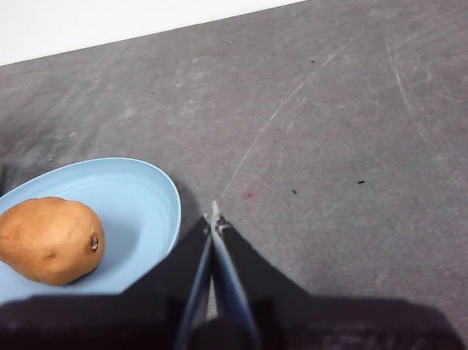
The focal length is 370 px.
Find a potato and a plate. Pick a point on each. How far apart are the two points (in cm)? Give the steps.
Potato: pixel (46, 238), depth ~ 23.9 cm
Plate: pixel (136, 195), depth ~ 33.1 cm
Gap across the image ~ 4.2 cm
Depth gap = 33.1 - 23.9 = 9.2 cm
Distance = sqrt(gap across the image**2 + depth gap**2) = sqrt(4.2**2 + 9.2**2) = 10.1 cm
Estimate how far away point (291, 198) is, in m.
0.297
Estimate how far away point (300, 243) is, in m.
0.260
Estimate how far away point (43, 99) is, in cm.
59.0
